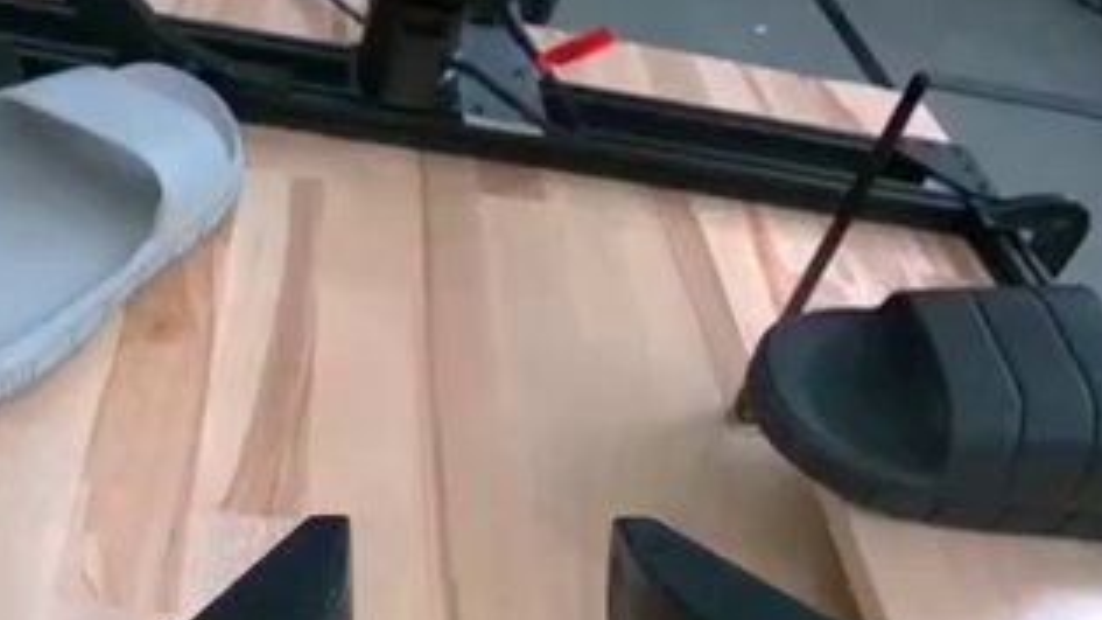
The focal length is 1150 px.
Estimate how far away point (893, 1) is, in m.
3.366
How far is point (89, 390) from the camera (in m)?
0.469
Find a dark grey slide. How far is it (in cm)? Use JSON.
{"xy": [970, 408], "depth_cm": 41.2}
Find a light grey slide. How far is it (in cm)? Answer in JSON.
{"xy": [99, 187], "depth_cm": 51.0}
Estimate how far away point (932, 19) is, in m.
3.335
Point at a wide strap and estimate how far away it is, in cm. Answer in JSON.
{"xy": [1054, 415], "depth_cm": 40.9}
